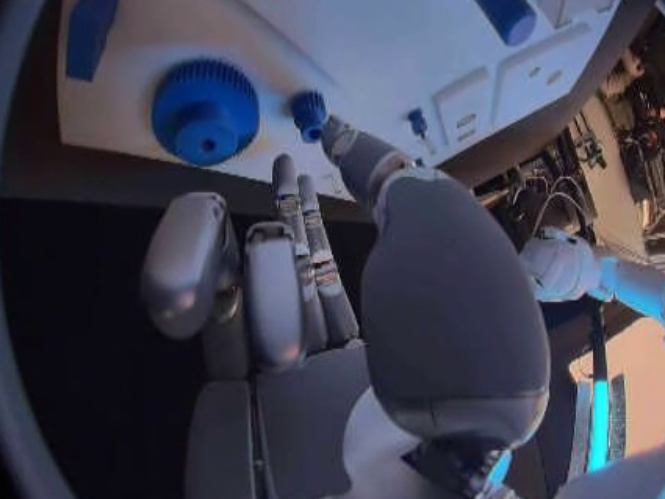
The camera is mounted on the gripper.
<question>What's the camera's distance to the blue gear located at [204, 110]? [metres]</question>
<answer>about 0.078 metres</answer>
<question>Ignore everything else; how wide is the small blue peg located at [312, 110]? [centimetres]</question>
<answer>about 2.1 centimetres</answer>
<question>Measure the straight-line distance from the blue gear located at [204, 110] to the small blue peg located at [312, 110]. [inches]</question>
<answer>about 2.4 inches</answer>
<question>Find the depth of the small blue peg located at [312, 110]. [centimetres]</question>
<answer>about 12.0 centimetres</answer>
